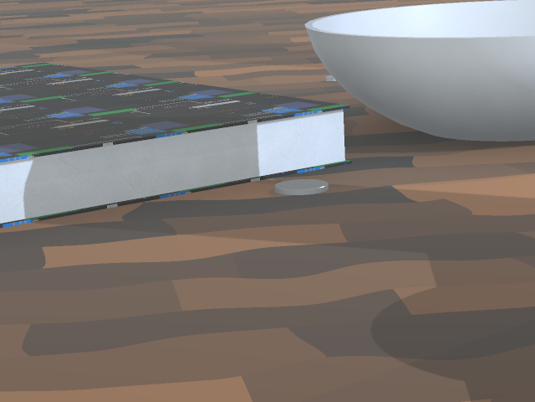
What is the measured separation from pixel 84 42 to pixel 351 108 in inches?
16.54

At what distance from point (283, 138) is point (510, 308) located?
0.19 metres

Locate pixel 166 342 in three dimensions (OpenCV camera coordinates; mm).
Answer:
(-23, 32, 330)

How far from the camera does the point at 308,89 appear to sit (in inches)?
29.20

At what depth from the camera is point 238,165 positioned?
1.665 feet

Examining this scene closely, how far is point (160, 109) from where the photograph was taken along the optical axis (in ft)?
1.78

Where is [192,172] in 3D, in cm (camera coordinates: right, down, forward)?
(-2.5, -1.0, 49.7)

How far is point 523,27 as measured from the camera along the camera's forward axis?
665 mm

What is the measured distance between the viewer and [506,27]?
26.23 inches

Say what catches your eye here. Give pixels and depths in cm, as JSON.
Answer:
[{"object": "coin", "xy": [301, 187], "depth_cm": 48.6}]

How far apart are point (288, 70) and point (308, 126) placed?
0.994ft

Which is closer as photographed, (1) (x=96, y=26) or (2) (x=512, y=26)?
(2) (x=512, y=26)

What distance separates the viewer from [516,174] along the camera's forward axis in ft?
1.64

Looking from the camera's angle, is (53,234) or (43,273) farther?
(53,234)

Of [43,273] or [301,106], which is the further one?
[301,106]

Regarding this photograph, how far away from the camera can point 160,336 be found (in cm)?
33.5

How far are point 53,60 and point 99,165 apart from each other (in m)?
0.47

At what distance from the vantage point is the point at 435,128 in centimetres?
56.3
